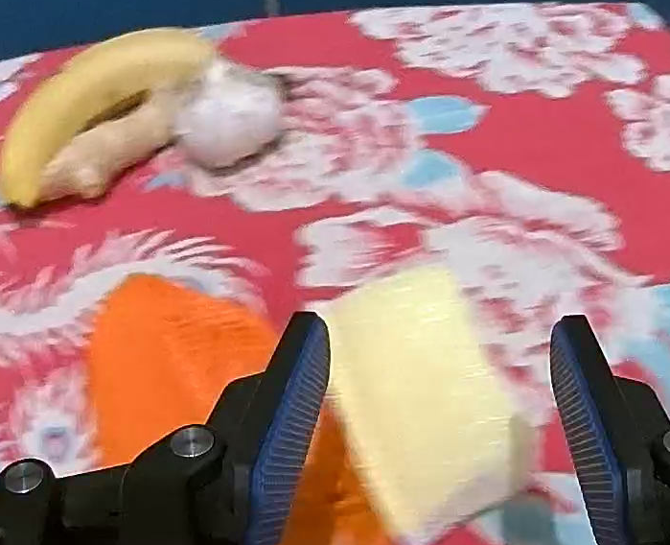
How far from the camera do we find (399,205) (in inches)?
10.00

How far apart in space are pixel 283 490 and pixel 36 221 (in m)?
0.224

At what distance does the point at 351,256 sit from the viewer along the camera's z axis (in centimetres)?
24.0

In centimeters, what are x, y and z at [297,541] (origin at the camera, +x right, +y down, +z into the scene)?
(-1.3, 7.7, 15.9)

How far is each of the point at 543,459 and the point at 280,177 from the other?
0.166m

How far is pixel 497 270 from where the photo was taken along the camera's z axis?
0.230m

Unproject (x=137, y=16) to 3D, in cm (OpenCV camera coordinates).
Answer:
(-18.4, -21.6, 47.2)

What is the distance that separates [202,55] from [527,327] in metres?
0.214

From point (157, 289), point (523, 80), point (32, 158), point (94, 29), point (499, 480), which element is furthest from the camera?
point (94, 29)

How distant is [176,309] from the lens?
0.601ft

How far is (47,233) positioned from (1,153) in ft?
0.150

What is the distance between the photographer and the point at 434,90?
0.303 m

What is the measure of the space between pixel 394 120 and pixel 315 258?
0.093 metres

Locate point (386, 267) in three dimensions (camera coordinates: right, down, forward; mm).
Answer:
(20, -2, 235)

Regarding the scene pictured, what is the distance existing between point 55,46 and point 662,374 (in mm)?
520

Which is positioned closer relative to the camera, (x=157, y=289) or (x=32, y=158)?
(x=157, y=289)

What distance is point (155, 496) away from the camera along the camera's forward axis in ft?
0.247

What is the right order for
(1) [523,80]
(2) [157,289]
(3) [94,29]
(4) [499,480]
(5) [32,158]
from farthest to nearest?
(3) [94,29] > (1) [523,80] > (5) [32,158] > (2) [157,289] > (4) [499,480]

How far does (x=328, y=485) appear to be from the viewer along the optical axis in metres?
0.166

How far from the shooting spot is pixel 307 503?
0.162 metres

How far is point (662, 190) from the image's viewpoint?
0.249 m

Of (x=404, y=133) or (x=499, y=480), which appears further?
(x=404, y=133)
